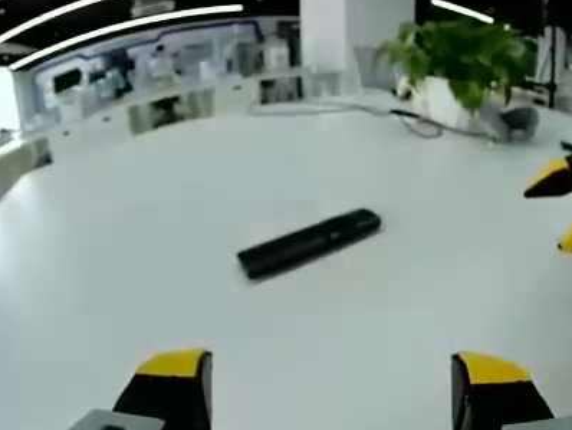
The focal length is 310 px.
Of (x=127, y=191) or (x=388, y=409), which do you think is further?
(x=127, y=191)

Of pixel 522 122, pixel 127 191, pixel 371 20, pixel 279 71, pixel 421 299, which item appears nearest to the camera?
pixel 421 299

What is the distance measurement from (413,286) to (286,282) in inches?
4.32

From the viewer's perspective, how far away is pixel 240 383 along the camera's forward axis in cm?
18.1

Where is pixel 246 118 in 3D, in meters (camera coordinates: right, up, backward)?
(-0.124, 0.286, -0.882)

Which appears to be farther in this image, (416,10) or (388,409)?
(416,10)

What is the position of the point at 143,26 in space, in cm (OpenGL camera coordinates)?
(-225.0, 269.1, -353.5)

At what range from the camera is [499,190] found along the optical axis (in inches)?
14.34

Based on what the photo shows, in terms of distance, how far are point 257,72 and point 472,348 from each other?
11.844 feet

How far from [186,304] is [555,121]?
1294 mm

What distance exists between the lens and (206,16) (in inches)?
149.63

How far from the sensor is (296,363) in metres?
0.19

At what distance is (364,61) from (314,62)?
1626 millimetres

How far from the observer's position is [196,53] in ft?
12.56

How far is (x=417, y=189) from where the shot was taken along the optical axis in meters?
0.39

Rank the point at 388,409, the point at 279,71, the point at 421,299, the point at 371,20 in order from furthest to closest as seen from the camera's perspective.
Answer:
1. the point at 279,71
2. the point at 371,20
3. the point at 421,299
4. the point at 388,409

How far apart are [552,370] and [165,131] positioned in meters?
1.00

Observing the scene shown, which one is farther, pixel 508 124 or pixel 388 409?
pixel 508 124

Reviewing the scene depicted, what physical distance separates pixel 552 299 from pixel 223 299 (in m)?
0.29

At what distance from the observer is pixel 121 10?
3.26 metres

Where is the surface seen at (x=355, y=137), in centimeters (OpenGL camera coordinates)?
(14.7, 16.6, -62.5)

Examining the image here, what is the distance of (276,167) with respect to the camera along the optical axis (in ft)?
1.67

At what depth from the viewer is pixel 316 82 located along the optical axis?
10.697ft
